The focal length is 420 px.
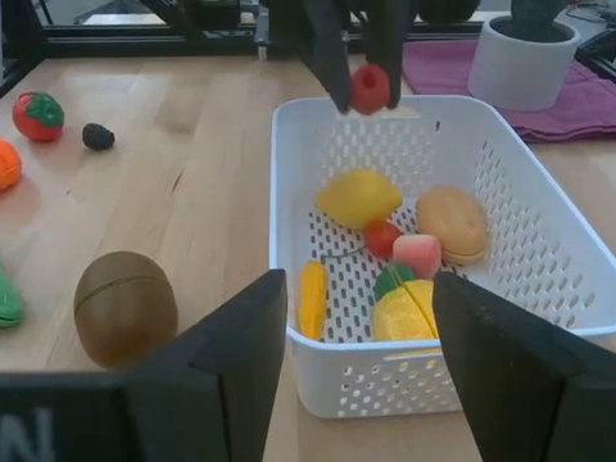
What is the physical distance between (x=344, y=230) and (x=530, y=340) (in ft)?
0.813

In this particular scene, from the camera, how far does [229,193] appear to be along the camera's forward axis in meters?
0.353

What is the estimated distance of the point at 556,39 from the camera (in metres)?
0.427

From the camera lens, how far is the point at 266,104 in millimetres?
470

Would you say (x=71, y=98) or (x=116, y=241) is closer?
(x=116, y=241)

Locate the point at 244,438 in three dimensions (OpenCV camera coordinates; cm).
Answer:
(-1.1, 3.6, 7.3)

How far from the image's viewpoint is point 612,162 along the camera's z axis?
1.262 feet

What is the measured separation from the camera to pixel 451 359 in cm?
9.3

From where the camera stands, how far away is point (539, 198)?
8.99 inches

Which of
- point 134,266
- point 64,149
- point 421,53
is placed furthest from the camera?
point 421,53

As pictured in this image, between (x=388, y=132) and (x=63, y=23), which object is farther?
(x=63, y=23)

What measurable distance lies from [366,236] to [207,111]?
26.3cm

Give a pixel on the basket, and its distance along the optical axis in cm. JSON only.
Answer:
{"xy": [552, 277], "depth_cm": 21.7}

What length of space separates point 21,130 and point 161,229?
0.199 meters

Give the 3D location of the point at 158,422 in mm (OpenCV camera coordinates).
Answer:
(-16, 20, 44)

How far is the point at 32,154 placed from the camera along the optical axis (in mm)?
395

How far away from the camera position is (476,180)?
0.293m

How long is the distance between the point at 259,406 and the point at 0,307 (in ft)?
0.782
